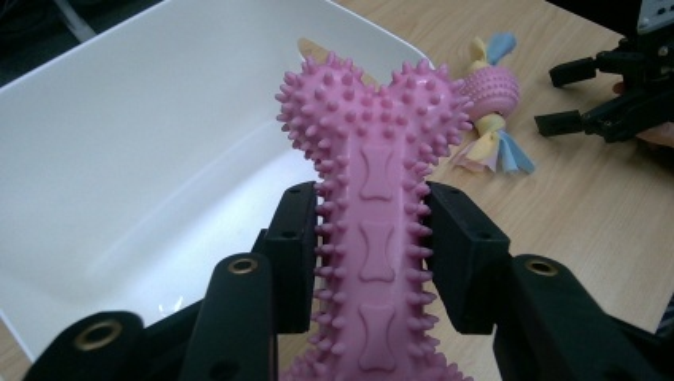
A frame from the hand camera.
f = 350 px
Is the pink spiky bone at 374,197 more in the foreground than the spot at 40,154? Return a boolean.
true

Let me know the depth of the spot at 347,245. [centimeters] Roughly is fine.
8

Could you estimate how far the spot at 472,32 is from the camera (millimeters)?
439

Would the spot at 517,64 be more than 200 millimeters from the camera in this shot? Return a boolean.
true

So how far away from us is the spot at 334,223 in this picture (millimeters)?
84

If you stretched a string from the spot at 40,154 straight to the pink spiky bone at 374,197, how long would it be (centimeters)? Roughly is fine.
23

